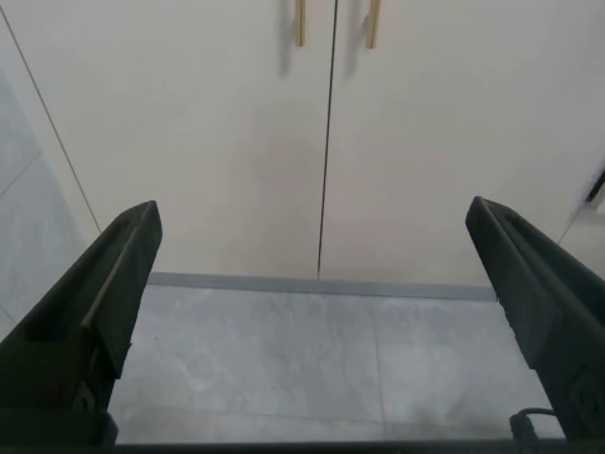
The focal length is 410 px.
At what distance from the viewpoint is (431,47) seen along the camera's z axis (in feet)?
1.633

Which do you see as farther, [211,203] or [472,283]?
[472,283]

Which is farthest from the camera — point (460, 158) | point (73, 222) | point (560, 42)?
point (73, 222)

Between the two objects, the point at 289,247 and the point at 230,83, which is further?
the point at 289,247

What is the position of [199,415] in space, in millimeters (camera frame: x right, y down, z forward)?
(-181, 330, 702)

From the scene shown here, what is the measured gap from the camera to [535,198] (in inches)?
25.61

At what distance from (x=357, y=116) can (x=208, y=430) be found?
563mm

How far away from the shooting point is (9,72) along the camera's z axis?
0.527 m

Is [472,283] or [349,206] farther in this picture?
[472,283]

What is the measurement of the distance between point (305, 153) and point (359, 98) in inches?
4.34

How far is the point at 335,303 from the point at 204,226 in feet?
1.109

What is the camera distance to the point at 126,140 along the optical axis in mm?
593

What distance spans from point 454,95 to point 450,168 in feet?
0.380

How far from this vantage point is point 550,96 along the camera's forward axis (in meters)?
0.538

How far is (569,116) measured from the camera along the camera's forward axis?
0.556 meters

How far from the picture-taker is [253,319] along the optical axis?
841mm

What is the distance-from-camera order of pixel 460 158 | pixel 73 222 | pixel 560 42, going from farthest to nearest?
pixel 73 222 > pixel 460 158 > pixel 560 42

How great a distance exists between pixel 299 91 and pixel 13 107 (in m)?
0.395

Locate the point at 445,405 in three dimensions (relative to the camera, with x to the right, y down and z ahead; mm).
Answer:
(252, 316, 725)

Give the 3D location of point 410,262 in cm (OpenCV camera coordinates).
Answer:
(19.6, 6.6, 75.9)

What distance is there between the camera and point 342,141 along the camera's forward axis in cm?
58.9

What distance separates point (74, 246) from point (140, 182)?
19.1 cm

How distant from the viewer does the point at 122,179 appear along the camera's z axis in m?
0.640
